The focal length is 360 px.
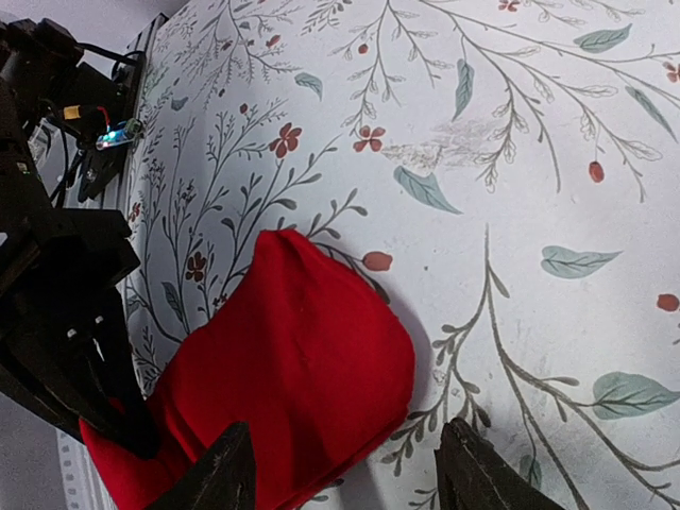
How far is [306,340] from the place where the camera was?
120 mm

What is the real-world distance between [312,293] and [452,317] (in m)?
0.048

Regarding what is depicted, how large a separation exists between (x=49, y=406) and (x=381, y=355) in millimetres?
132

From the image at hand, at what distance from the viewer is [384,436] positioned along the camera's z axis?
4.08 inches

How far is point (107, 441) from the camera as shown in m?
0.111

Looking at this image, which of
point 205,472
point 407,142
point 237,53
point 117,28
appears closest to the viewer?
point 205,472

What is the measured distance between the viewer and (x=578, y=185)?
102mm

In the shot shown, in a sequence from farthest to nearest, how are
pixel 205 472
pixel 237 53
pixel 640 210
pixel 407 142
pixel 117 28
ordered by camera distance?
pixel 117 28 → pixel 237 53 → pixel 407 142 → pixel 640 210 → pixel 205 472

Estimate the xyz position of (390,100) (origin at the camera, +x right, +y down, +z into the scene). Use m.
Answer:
(0.021, -0.067, 0.149)

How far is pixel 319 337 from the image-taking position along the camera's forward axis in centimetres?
11.9

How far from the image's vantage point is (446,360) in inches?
4.15

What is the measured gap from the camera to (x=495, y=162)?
0.118 m

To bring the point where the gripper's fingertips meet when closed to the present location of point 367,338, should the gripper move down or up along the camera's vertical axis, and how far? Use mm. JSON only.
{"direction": "up", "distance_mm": 25}

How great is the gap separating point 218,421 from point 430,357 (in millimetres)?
85

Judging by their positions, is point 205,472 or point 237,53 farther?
point 237,53

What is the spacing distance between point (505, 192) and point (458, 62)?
6.9 cm

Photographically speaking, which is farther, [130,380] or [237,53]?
[237,53]

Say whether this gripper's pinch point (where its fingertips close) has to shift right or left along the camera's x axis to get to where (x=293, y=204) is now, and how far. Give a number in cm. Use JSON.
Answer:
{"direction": "left", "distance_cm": 2.2}

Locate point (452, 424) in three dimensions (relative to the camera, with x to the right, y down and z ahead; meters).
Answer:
(0.029, 0.046, 0.086)

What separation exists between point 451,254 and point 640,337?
6.8cm

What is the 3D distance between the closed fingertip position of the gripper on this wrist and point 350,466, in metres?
0.021

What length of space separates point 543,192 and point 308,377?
100 mm

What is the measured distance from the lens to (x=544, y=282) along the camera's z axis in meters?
0.099

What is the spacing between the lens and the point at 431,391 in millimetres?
104

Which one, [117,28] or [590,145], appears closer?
[590,145]

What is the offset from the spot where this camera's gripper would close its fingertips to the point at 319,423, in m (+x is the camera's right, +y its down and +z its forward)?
(-0.009, 0.003, 0.016)

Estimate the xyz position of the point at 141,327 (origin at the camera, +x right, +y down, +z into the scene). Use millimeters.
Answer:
(-112, 42, 179)
